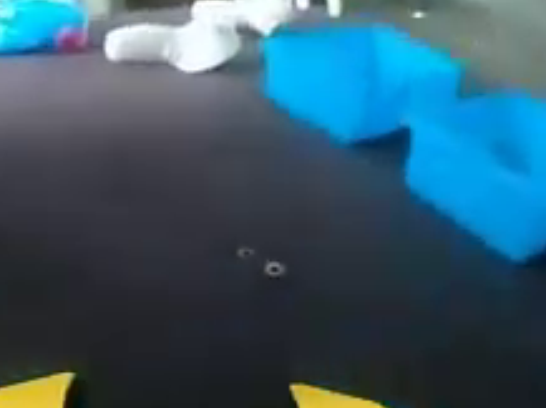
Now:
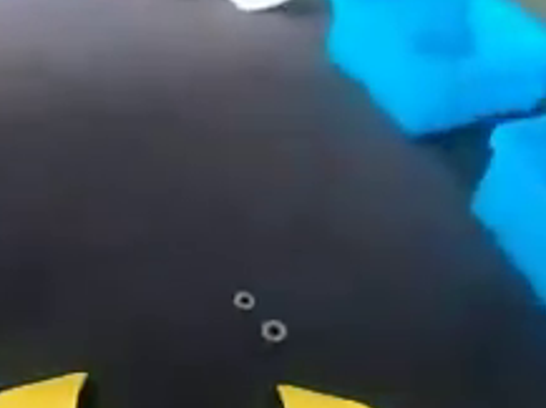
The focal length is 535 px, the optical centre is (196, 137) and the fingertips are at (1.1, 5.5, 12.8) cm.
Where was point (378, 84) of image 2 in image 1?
[312, 108]
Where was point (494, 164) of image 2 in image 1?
[419, 140]
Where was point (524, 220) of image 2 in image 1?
[448, 173]
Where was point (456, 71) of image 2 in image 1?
[376, 92]
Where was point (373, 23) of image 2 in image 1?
[301, 63]
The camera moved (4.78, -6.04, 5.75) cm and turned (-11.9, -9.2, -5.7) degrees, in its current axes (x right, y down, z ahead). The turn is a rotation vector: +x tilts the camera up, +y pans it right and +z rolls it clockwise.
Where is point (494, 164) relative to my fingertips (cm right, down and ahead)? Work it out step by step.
Match in image 1: (419, 140)
Lens distortion: large, but it has little effect on this depth
Corrected for the turn = (419, 140) rotated by (11.9, 9.2, 5.7) degrees = (537, 52)
Disparity in y = 52 - 164 = -112 px
Pixels from centre = 52 - 137 = -85 px
Depth = (focal length * move down - pixels from centre * move ahead) / disparity = (535 * (-6.04) - (-85) * 5.75) / (-112) = (-3231.4 - (-488.75)) / (-112) = -2742.65 / (-112) = 24.5 cm
Right of the camera: about 15.3 cm
Down from the camera: about 1.4 cm
From the fingertips = (right, down, depth) - fingertips = (15.3, 1.4, 24.5) - (1.1, 5.5, 12.8) = (14.2, -4.1, 11.7) cm
Would closing now pinch that exact spot? no
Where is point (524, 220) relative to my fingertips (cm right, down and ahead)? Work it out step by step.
Match in image 1: (448, 173)
Lens distortion: large, but it has little effect on this depth
Corrected for the turn = (448, 173) rotated by (11.9, 9.2, 5.7) degrees = (564, 91)
Disparity in y = 91 - 220 = -129 px
Pixels from centre = 91 - 137 = -46 px
Depth = (focal length * move down - pixels from centre * move ahead) / disparity = (535 * (-6.04) - (-46) * 5.75) / (-129) = (-3231.4 - (-264.5)) / (-129) = -2966.9 / (-129) = 23.0 cm
Right of the camera: about 16.4 cm
Down from the camera: about 4.2 cm
From the fingertips = (right, down, depth) - fingertips = (16.4, 4.2, 23.0) - (1.1, 5.5, 12.8) = (15.3, -1.3, 10.2) cm
Would closing now pinch that exact spot? no
